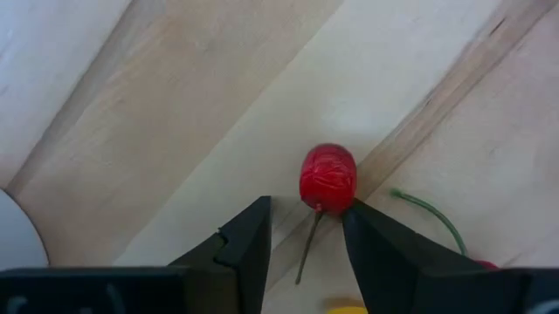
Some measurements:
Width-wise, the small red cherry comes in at 0.7 inches.
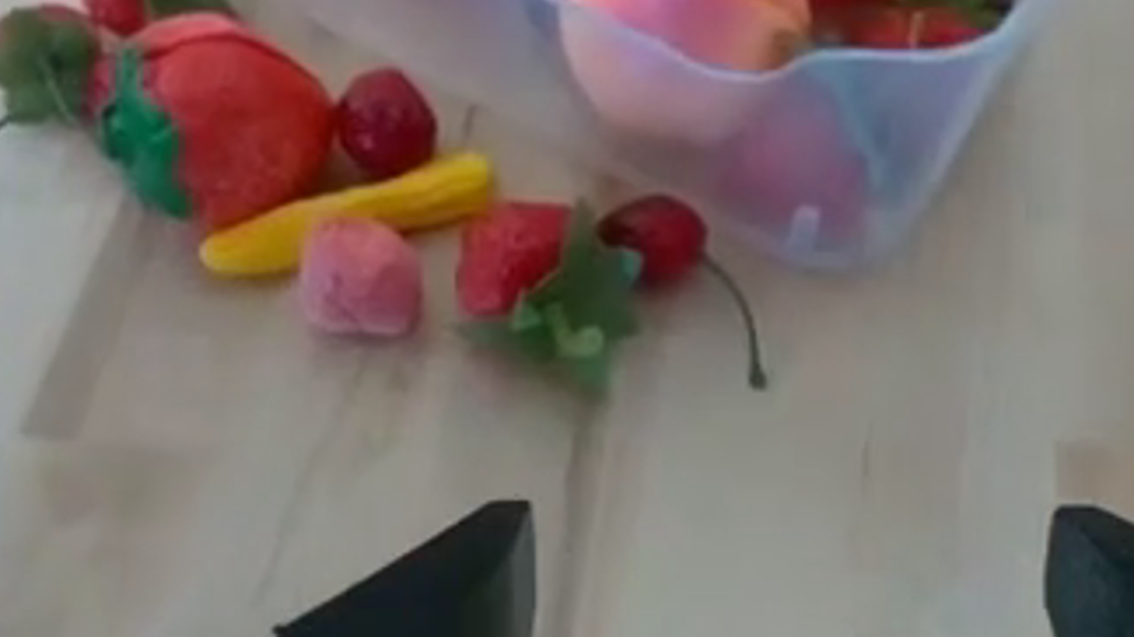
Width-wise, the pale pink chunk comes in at 1.1 inches.
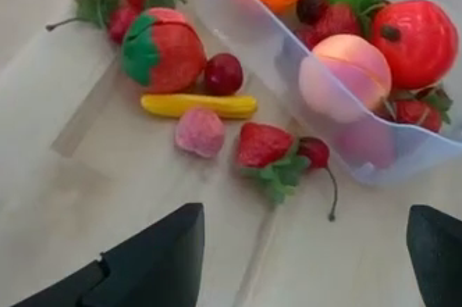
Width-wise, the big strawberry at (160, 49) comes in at 1.7 inches.
